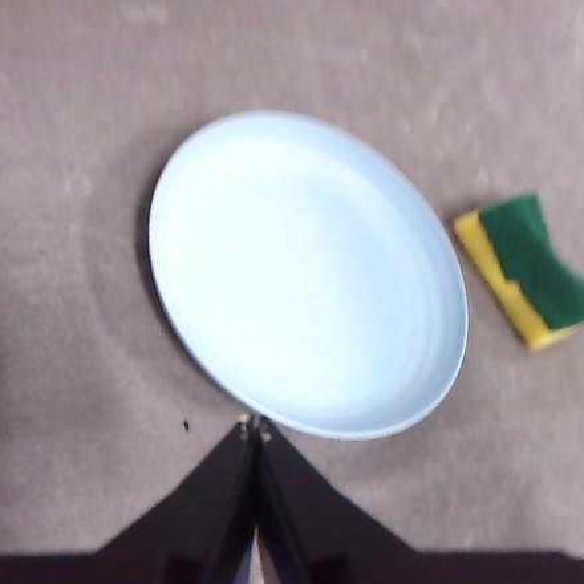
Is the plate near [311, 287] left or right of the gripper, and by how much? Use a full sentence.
The side-to-side move that centers the gripper on the plate near [311, 287] is 3 centimeters right.
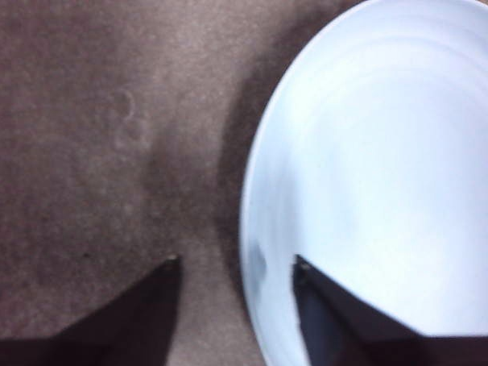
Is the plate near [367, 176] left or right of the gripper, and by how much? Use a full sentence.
The side-to-side move that centers the gripper on the plate near [367, 176] is 6 centimeters right.
